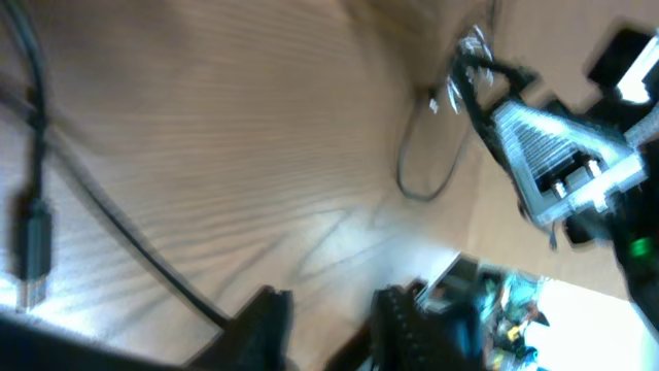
**Which of point 186,109 and point 222,346 is the camera farther from?**
Point 186,109, I'd say.

**Between point 222,346 and point 362,261, how far is it?**
They're about 37 centimeters apart.

**Less than 60 centimeters from the camera: is that where point 321,236 is? Yes or no?**
Yes.

**I'm wondering how far point 530,181 is from point 311,257.**
Looks like 20 centimeters.

**What's the z-distance of point 530,181 from the camera?**
Around 21 centimeters.

**Is the separation between point 242,334 and the camera under 16 centimeters? Yes or no?**
Yes.

**Please compare point 311,257 and point 362,261 and say which is nearer to the camera.**
Should be point 311,257.

